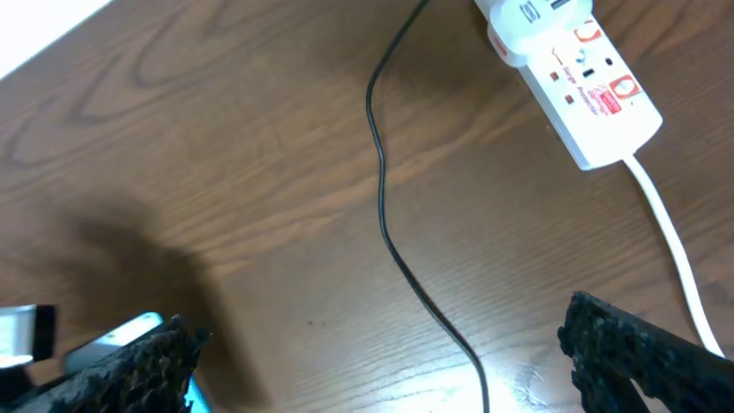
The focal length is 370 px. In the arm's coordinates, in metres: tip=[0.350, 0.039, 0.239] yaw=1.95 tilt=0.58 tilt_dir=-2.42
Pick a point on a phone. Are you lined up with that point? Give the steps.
Phone: at (83, 359)
Where the gripper would land: (423, 273)
Gap right in the picture: about -0.250 m
Gap up in the picture: about -0.064 m
Picture right, in the arm's axes = (cos(yaw), sin(yaw)) = (cos(1.95), sin(1.95)) = (-0.370, 0.929)
Picture up, in the arm's axes = (-sin(yaw), cos(yaw)) = (-0.929, -0.370)
Move = gap right * picture right + gap up * picture up = -0.250 * (-0.370, 0.929) + (-0.064) * (-0.929, -0.370) = (0.152, -0.209) m
Goal = tip + move = (0.350, 0.039) + (0.152, -0.209) = (0.502, -0.170) m
Distance to move = sqrt(0.152^2 + (-0.209)^2) = 0.258 m
Lined up (within 0.02 m)? 0.258 >= 0.02, so no
